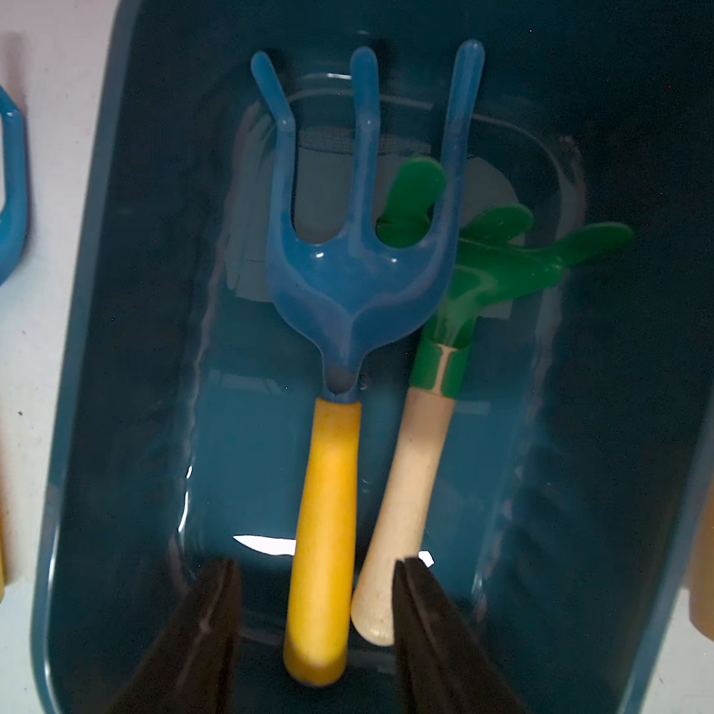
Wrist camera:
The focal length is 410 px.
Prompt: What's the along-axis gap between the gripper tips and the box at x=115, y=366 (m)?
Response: 0.050 m.

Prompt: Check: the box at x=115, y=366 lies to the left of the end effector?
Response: Yes.

